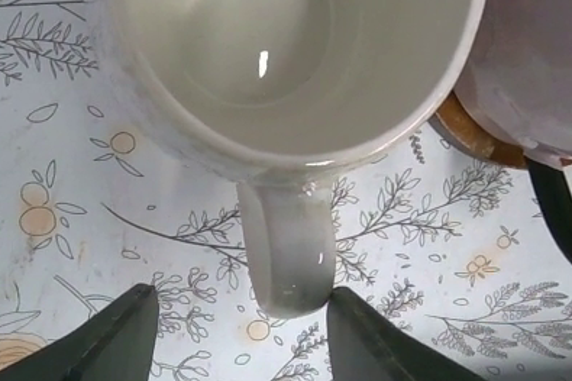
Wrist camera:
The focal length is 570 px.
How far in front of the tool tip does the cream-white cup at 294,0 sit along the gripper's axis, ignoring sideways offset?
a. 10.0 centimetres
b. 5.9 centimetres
a.
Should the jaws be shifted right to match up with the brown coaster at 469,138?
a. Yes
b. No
a.
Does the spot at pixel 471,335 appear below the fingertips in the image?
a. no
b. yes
b.
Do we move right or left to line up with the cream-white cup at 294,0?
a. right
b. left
a.
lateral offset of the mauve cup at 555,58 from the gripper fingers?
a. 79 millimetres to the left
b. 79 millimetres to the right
b.
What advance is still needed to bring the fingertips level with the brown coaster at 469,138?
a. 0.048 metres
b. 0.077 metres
b.
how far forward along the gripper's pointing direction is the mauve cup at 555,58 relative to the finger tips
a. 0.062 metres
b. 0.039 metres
b.
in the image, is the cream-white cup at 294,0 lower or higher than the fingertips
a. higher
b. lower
a.
